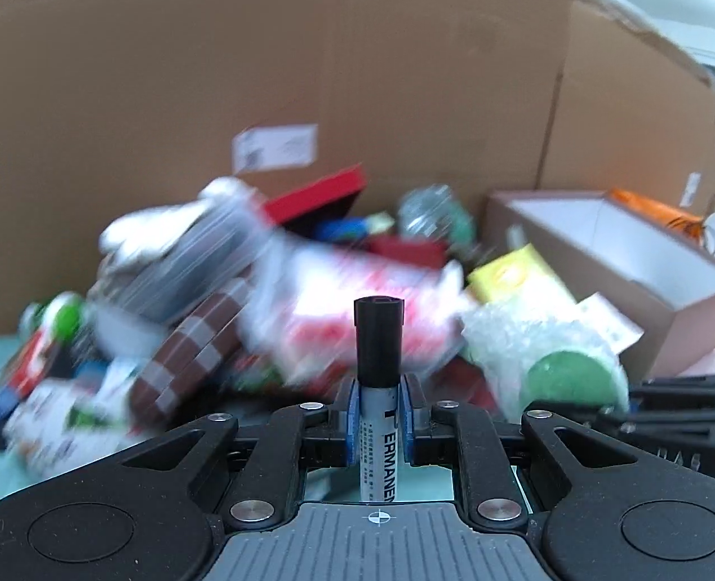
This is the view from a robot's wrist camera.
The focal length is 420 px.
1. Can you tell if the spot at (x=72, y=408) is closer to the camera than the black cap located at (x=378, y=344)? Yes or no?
No.
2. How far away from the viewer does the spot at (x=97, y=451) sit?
21.8 cm.
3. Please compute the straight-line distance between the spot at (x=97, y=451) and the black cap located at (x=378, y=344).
21.3 cm.
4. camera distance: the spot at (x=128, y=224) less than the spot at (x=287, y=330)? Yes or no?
No.
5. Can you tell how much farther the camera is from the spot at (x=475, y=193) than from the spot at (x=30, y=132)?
25.3 cm.
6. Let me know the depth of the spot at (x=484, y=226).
55.3 cm.
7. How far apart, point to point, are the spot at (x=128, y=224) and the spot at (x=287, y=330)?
18.3 cm.
